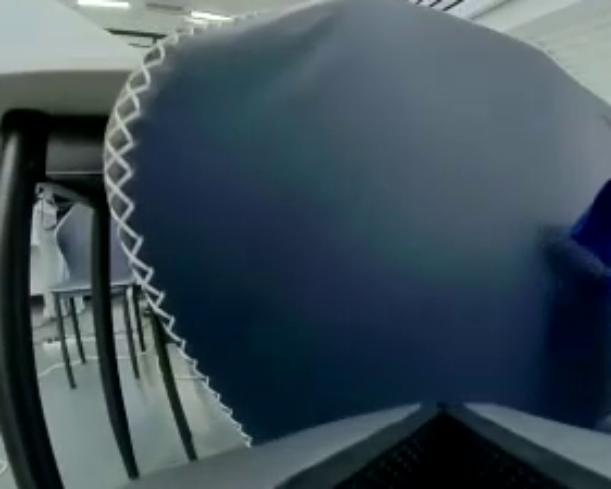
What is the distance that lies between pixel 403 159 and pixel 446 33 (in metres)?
0.153

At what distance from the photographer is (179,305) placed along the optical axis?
0.151m

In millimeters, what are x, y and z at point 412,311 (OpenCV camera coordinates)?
(58, 39, 177)

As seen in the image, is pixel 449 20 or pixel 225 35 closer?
pixel 225 35

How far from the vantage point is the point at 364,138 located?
0.634ft

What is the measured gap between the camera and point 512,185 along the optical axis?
0.202 metres

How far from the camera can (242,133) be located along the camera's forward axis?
0.537ft

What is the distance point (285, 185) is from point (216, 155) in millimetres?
36

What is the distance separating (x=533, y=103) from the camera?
0.232 metres

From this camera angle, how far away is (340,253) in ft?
0.577

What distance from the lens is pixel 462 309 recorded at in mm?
180

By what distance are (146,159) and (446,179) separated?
16.4 centimetres

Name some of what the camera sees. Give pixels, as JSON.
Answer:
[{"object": "black table leg", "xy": [16, 331]}]

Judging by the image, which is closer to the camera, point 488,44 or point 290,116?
point 290,116

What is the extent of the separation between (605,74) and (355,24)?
4.710 meters

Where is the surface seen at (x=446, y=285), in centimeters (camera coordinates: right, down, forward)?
(8.2, 2.5, 18.1)

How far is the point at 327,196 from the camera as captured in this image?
17.8 cm
